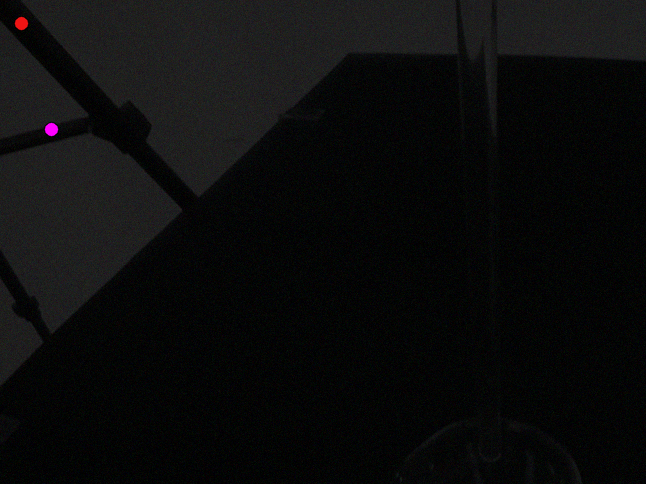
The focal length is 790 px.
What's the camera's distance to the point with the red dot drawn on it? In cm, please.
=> 61.4 centimetres
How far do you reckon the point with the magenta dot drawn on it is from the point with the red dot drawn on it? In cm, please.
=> 10.2 centimetres
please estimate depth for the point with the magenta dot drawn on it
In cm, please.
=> 68.7 centimetres
